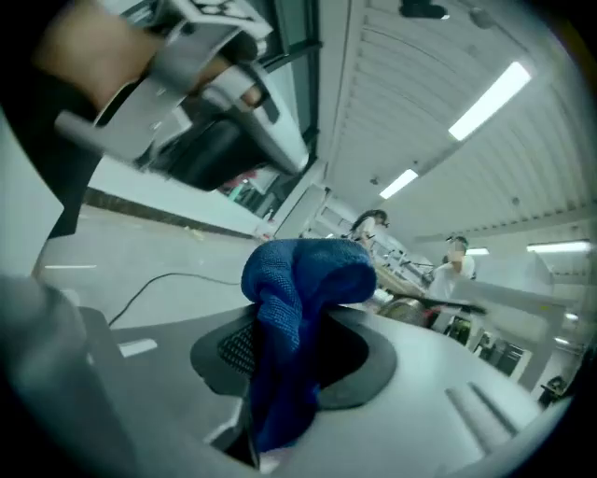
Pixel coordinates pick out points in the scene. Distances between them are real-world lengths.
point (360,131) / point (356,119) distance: 0.8 ft
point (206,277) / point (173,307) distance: 0.9 ft
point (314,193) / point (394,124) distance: 6.7 ft
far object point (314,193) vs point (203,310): Point (314,193)
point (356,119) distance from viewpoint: 6.6 ft
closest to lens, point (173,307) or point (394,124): Point (173,307)
